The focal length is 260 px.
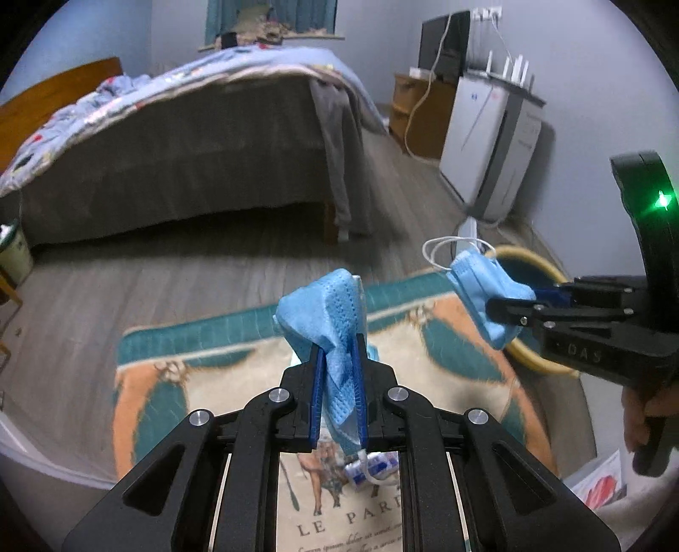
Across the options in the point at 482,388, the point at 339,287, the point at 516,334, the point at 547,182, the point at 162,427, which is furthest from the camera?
the point at 547,182

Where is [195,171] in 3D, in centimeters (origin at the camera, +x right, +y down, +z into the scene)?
(-38.6, -29.1, 58.0)

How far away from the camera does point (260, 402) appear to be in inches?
2.68

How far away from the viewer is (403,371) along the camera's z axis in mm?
288

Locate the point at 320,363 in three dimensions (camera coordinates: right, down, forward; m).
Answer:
(-0.007, 0.031, 0.093)

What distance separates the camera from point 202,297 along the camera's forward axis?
2.030 ft

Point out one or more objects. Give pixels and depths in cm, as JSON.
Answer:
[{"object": "crumpled blue mask", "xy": [327, 314], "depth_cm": 11.2}, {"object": "wrapper", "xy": [374, 466], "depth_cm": 20.6}]

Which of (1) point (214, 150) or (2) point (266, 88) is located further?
(1) point (214, 150)

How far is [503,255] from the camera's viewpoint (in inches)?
16.20

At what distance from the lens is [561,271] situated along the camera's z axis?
719mm

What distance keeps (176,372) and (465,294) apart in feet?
1.040

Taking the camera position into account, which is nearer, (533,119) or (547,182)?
(533,119)

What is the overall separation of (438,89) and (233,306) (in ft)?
4.813

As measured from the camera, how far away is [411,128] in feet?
4.232

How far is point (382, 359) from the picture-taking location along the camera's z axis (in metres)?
0.297

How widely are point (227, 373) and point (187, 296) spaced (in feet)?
1.480

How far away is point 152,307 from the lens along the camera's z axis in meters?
0.578

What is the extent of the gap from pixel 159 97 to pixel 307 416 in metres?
0.796
